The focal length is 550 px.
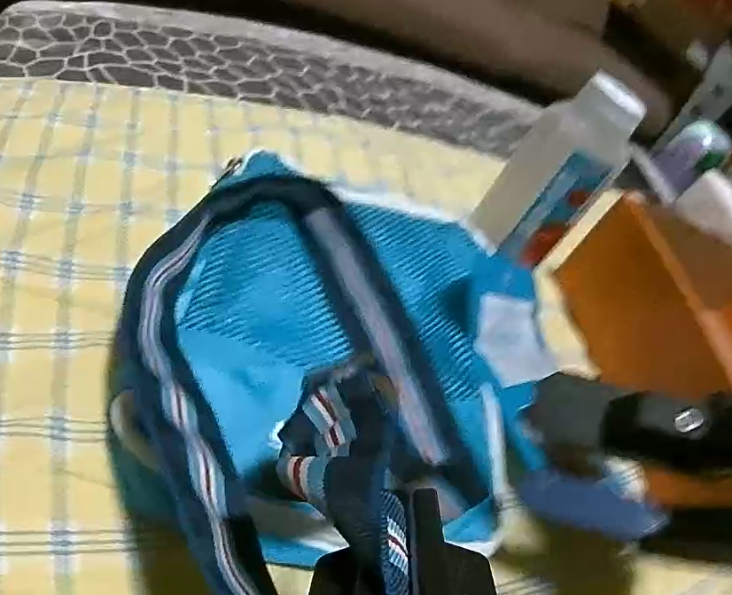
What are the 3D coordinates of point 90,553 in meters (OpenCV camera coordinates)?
(-0.103, 0.090, 0.167)

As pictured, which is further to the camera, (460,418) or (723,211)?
(723,211)

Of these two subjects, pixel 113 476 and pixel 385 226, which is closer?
pixel 113 476

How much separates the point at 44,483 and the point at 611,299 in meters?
0.354

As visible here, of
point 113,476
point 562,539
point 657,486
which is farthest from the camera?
point 657,486

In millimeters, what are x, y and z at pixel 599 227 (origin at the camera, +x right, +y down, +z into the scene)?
(169, -55, 374)

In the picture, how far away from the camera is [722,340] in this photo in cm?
50.6

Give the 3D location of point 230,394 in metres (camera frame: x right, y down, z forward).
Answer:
(-0.058, 0.040, 0.226)

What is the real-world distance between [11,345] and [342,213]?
181 millimetres

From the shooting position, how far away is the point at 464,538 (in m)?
0.203

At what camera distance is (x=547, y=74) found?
1.197 m

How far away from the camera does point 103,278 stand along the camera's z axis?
0.816ft

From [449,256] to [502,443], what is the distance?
0.407 ft

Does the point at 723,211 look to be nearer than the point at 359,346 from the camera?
No

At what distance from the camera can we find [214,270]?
10.45 inches

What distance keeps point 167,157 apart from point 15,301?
0.143 meters

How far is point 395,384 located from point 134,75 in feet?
1.050

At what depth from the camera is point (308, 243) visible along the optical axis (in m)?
0.297

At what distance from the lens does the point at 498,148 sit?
553 mm

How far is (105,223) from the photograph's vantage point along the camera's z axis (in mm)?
271

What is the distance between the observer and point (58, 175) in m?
0.279

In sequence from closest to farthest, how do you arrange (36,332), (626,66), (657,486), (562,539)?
(36,332), (562,539), (657,486), (626,66)

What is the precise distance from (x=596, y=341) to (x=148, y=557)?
0.319 m
